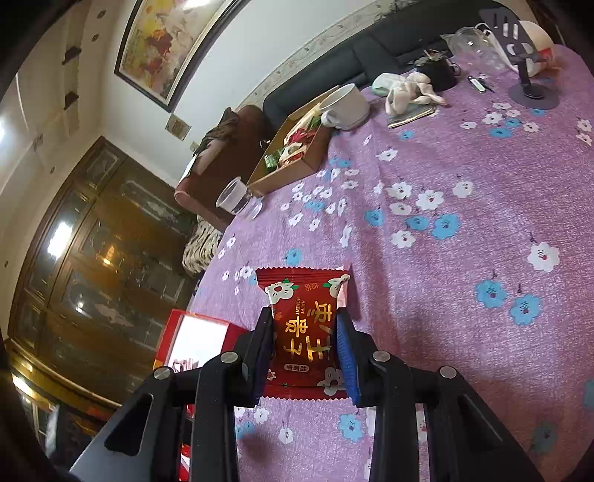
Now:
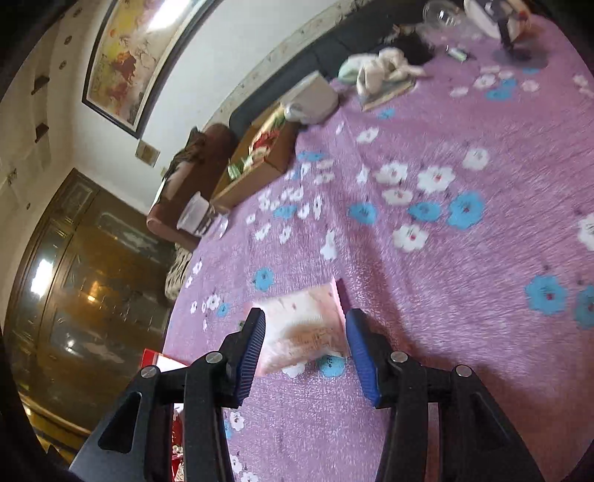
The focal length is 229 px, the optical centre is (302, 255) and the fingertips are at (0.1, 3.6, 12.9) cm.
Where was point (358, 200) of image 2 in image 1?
[372, 207]
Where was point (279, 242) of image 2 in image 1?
[309, 230]
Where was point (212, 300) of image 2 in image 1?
[245, 271]
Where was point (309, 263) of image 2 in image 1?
[331, 249]
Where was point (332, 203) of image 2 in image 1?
[353, 207]
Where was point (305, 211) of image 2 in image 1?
[332, 208]
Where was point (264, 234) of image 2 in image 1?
[297, 222]
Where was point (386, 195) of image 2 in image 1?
[392, 207]
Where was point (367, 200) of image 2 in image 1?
[379, 208]
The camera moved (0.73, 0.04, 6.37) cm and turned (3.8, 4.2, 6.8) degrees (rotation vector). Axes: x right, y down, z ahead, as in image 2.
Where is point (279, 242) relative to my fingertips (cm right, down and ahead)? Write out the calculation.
Same point in image 1: (309, 230)
Lens distortion: small
Without the rotation = (309, 230) rotated by (-3.8, -4.2, -6.8) degrees = (290, 246)
Shift in x = 290 − 279 = 11 px
Pixels from centre = 290 − 302 = -12 px
Depth = (focal length × move right − pixels from centre × move ahead) ÷ shift = (229 × 0.73 − (-12) × 6.37) ÷ 11 = (167.17 − (-76.44)) ÷ 11 = 243.61 ÷ 11 = 22.1 cm
Right of the camera = (x − centre x) × depth ÷ focal length = (279 − 302) × 22.1 ÷ 229 = -2.2 cm
Down from the camera = (y − centre y) × depth ÷ focal length = (242 − 255) × 22.1 ÷ 229 = -1.3 cm
From the fingertips = (right, down, depth) − fingertips = (-2.2, -1.3, 22.1) − (0.1, 3.6, 12.9) = (-2.3, -4.9, 9.2) cm
Would the fingertips close on that exact spot? no
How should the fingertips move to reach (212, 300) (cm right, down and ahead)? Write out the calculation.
Same point in image 1: (245, 271)
Lens distortion: too large to triangulate
Estimated depth ≈ 28.2 cm
Right of the camera ≈ -11.9 cm
Down from the camera ≈ 6.1 cm
From the fingertips = (right, down, depth) − fingertips = (-11.9, 6.1, 28.2) − (0.1, 3.6, 12.9) = (-12.0, 2.5, 15.3) cm
Would the fingertips close on that exact spot? no
